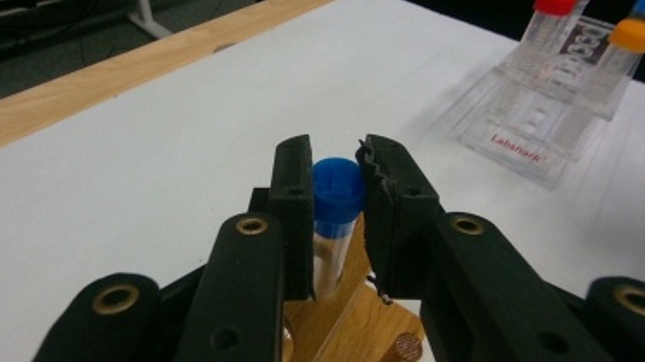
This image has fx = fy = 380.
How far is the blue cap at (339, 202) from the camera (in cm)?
9.7
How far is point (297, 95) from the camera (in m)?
0.350
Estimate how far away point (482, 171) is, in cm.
29.4
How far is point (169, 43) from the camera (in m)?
0.443
